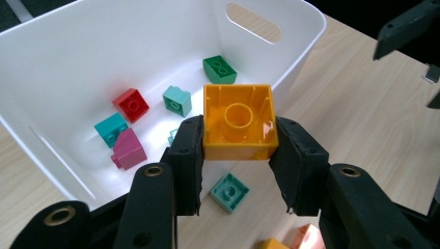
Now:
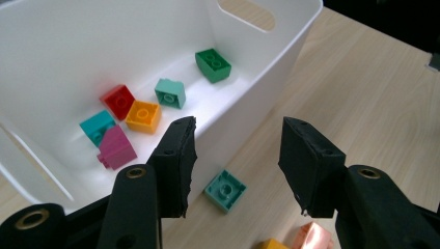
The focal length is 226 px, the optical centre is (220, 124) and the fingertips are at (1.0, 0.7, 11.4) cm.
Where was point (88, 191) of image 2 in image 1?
[103, 189]
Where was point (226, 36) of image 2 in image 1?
[233, 45]
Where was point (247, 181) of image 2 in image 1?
[250, 184]
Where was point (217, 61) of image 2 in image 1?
[223, 68]
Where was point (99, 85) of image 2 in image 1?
[111, 89]
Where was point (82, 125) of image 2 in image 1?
[97, 126]
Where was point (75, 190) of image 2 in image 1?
[93, 188]
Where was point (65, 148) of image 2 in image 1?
[80, 148]
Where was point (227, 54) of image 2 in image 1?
[234, 62]
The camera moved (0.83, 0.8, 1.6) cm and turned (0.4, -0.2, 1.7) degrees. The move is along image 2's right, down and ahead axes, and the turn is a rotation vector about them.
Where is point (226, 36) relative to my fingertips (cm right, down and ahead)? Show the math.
In image 1: (233, 45)
Lens distortion: small
Corrected for the turn = (233, 45) rotated by (-0.4, 0.2, -1.7) degrees = (231, 46)
Parallax in y = 46 - 36 = 10 px
Pixels from centre = 46 - 124 = -78 px
Depth = (focal length × move down - pixels from centre × move ahead) / parallax = (226 × 0.8 - (-78) × 1.6) / 10 = (180.8 - (-124.8)) / 10 = 305.6 / 10 = 30.6 cm
Right of the camera = (x - centre x) × depth / focal length = (226 - 220) × 30.6 / 226 = 0.8 cm
Down from the camera = (y - centre y) × depth / focal length = (36 - 124) × 30.6 / 226 = -11.9 cm
Offset = (right, down, depth) - fingertips = (0.8, -11.9, 30.6) - (1.0, 0.7, 11.4) = (-0.2, -12.6, 19.2) cm
Between the fingers? no
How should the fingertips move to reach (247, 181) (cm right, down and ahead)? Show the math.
In image 1: (250, 184)
Lens distortion: small
Corrected for the turn = (250, 184) rotated by (-0.4, 0.2, -1.7) degrees = (253, 185)
Parallax in x = 253 - 247 = 6 px, too small to triangulate
Depth by eye ≈ 25.6 cm
Right of the camera = (x - centre x) × depth / focal length = (247 - 220) × 25.6 / 226 = 3.1 cm
Down from the camera = (y - centre y) × depth / focal length = (181 - 124) × 25.6 / 226 = 6.5 cm
Offset = (right, down, depth) - fingertips = (3.1, 6.5, 25.6) - (1.0, 0.7, 11.4) = (2.1, 5.8, 14.2) cm
Between the fingers? no
